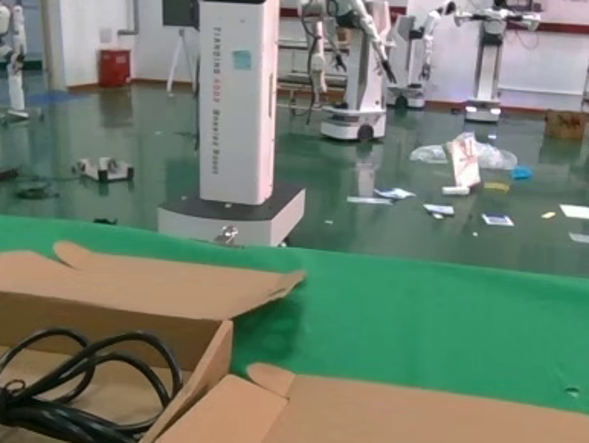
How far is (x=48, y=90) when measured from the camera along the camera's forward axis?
702.9 cm

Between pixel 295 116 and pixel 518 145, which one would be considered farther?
pixel 295 116

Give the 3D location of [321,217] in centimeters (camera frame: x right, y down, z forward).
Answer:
(15.8, -2.0, 347.9)

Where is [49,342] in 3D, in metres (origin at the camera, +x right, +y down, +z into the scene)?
(-0.213, 0.106, 0.529)

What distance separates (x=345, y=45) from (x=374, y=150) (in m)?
0.955

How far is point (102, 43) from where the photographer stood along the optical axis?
712.7 centimetres

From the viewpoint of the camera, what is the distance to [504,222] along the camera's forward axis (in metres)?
3.536

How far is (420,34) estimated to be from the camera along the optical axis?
6071 mm

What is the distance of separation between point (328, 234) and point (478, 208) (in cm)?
112.3

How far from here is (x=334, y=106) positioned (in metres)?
5.469

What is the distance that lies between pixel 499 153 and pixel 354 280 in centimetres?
441.6

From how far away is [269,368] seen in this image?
0.503 metres

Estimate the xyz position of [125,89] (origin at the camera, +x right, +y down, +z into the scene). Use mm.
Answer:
(-2109, -1655, 7679)

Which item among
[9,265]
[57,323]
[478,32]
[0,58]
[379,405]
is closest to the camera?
[379,405]

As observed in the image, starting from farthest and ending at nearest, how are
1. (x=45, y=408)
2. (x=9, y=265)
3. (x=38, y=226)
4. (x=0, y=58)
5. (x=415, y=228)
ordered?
(x=0, y=58) > (x=415, y=228) > (x=38, y=226) > (x=9, y=265) > (x=45, y=408)

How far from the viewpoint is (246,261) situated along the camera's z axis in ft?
2.463

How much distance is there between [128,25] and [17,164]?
138.39 inches

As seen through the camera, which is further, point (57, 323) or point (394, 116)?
point (394, 116)

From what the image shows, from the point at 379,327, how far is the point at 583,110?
246.48 inches

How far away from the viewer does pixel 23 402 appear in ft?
1.304

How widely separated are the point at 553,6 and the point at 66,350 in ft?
21.476

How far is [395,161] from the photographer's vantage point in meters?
4.894

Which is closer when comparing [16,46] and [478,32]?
[16,46]
